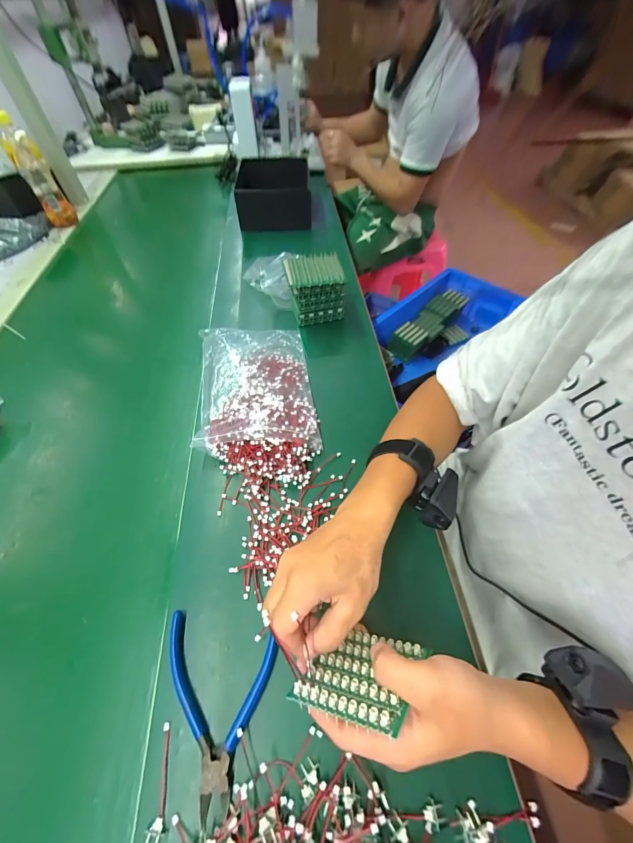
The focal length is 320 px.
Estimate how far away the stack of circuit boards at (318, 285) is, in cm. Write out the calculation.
Edge pixels: (314, 254), (314, 325)
Physical size parallel to the image plane: about 12.5 cm
Size in pixels = 325 - 254 = 71 px
Distance from the camera = focal length * physical size / size in pixels = 320 * 12.5 / 71 = 56.3 cm
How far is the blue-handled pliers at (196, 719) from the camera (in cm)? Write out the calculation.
Edge pixels: (271, 633), (225, 809)
Physical size parallel to the image plane: about 15.9 cm
Size in pixels = sqrt((271 - 225)^2 + (809 - 633)^2) = 182 px
Distance from the camera = focal length * physical size / size in pixels = 320 * 15.9 / 182 = 28.0 cm
